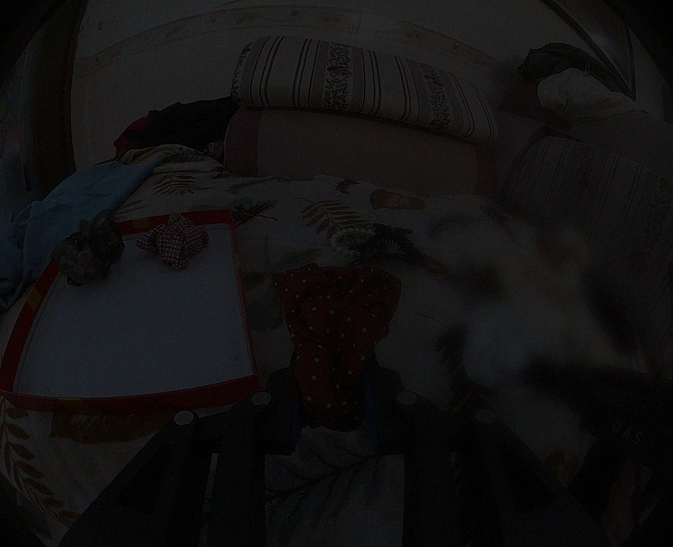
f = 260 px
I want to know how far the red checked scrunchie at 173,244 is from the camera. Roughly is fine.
Around 228 mm

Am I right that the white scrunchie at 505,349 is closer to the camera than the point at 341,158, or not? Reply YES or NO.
YES

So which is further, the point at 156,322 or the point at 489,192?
The point at 489,192

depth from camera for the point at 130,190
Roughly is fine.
Around 390 mm

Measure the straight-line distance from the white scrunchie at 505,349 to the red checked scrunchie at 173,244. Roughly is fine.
Around 304 mm

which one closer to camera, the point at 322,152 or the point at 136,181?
The point at 136,181

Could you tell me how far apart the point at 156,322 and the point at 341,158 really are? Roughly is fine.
Around 564 mm

